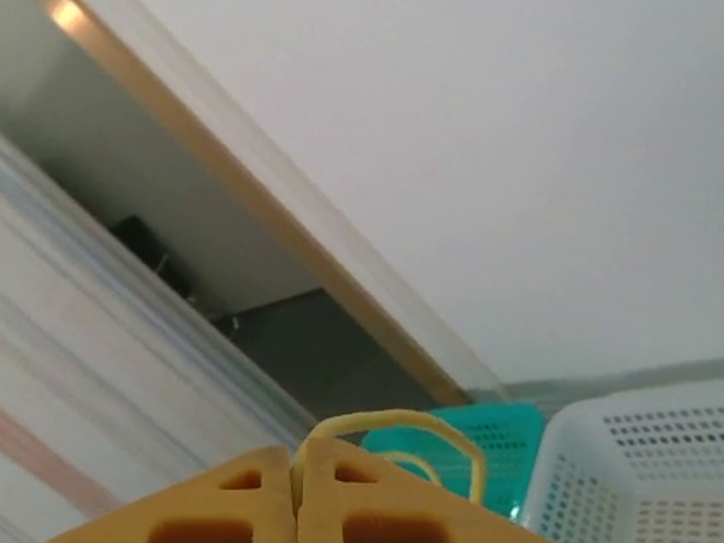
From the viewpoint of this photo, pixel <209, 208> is 335.8 cm away.
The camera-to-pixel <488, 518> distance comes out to 7.4 cm.
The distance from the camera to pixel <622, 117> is 52.8 cm.
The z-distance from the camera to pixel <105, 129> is 322.6 cm.
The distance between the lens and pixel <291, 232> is 80.9 cm.
